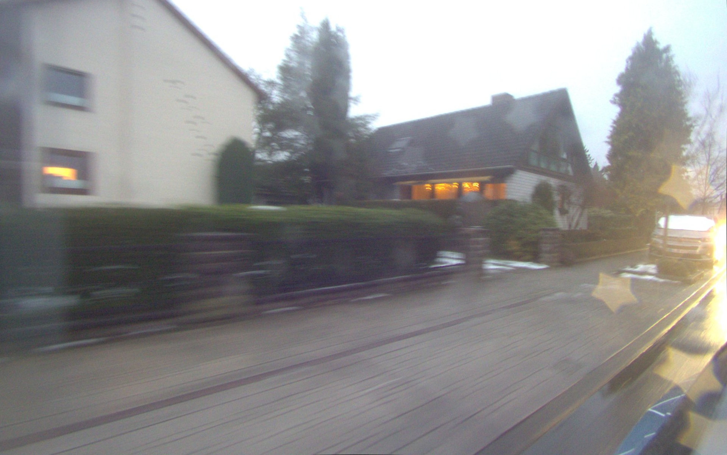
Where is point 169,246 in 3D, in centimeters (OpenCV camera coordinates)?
(-241, 29, 479)

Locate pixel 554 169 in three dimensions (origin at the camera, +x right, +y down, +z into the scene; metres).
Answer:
(10.31, -2.70, 19.73)

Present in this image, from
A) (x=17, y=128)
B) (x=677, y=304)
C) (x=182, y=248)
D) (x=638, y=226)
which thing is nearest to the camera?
(x=182, y=248)

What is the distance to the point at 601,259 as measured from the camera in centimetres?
1408

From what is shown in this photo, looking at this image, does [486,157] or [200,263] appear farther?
[486,157]

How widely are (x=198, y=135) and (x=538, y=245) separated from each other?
46.2 ft

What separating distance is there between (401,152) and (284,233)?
704 inches

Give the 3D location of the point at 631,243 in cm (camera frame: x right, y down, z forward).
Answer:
(1325, 96, 1830)

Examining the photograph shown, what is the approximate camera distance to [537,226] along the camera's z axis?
12.4m

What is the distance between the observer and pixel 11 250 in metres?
3.75

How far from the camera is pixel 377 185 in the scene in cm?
2068

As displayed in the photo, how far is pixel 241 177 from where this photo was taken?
616 inches

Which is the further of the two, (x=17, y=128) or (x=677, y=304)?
(x=17, y=128)

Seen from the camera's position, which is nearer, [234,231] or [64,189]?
[234,231]

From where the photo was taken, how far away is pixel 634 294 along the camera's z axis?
7.66 meters

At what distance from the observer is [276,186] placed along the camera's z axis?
27.8 metres

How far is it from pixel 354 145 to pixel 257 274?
14161mm

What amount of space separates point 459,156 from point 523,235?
23.3 ft

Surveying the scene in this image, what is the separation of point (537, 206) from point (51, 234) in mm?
13915

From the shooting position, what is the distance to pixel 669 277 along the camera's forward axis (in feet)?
32.5

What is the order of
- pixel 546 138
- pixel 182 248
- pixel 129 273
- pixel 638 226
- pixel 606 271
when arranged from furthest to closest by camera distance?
pixel 638 226 → pixel 546 138 → pixel 606 271 → pixel 182 248 → pixel 129 273

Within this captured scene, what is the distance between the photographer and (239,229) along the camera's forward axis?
5489 mm

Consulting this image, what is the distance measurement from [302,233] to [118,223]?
8.23 ft
